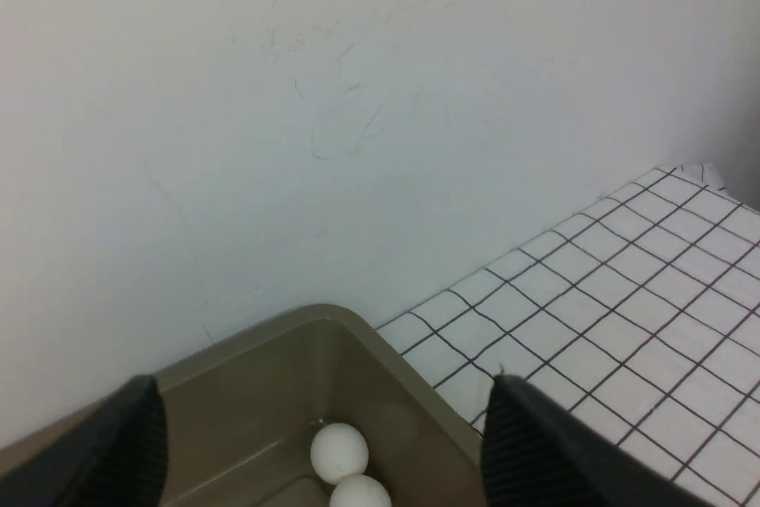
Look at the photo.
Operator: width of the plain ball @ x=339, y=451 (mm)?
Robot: 39 mm
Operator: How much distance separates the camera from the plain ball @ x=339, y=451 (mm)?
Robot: 426 mm
